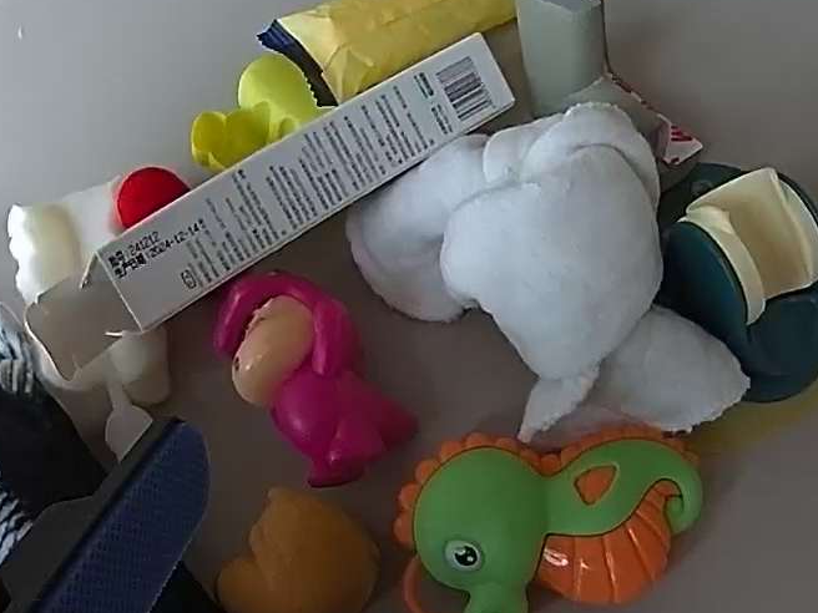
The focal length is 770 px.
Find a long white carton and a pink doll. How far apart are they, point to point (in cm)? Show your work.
Long white carton: at (247, 211), depth ~ 21.0 cm
Pink doll: at (288, 340), depth ~ 19.7 cm
Gap in the image plane ~ 3.8 cm
Depth gap = 21.0 - 19.7 = 1.3 cm
Distance = sqrt(gap in the image plane**2 + depth gap**2) = sqrt(3.8**2 + 1.3**2) = 4.0 cm
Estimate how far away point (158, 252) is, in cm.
19.6
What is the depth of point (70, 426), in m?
0.197
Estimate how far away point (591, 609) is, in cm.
18.4
